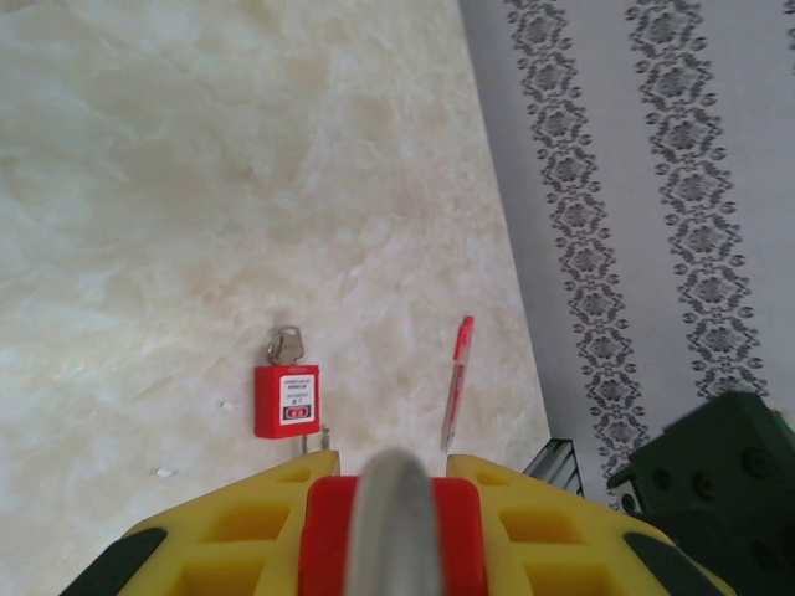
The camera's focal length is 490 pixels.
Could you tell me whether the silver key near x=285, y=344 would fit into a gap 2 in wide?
yes
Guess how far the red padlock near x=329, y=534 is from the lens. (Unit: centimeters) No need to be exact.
6 cm
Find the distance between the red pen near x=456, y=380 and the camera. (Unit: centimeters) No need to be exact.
49 cm
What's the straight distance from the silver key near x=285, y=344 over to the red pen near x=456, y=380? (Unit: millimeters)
222 mm
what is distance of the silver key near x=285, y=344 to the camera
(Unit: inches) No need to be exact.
13 in
